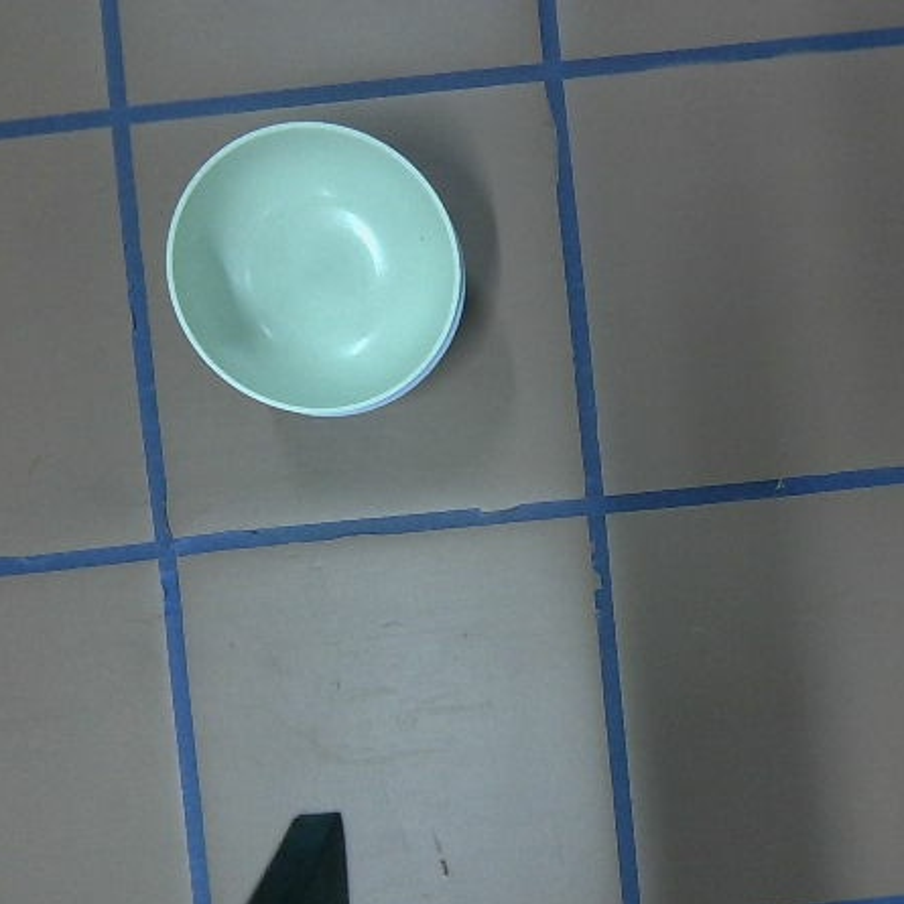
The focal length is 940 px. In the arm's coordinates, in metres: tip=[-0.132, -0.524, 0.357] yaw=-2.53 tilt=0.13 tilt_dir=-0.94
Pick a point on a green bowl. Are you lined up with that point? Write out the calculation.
Green bowl: at (311, 248)
Going straight down, the gripper lands at: (584, 604)
Offset right in the picture: about -0.144 m
Offset up in the picture: about 0.196 m
Picture right, in the arm's axes = (cos(yaw), sin(yaw)) = (cos(-2.53), sin(-2.53)) = (-0.819, -0.574)
Picture up, in the arm's axes = (-sin(yaw), cos(yaw)) = (0.574, -0.819)
Move = offset right * picture right + offset up * picture up = -0.144 * (-0.819, -0.574) + 0.196 * (0.574, -0.819) = (0.230, -0.078) m
New position = tip + move = (-0.132, -0.524) + (0.230, -0.078) = (0.098, -0.602) m
Distance to move = sqrt(0.230^2 + (-0.078)^2) = 0.243 m
Lined up (within 0.02 m)? 0.243 >= 0.02, so no
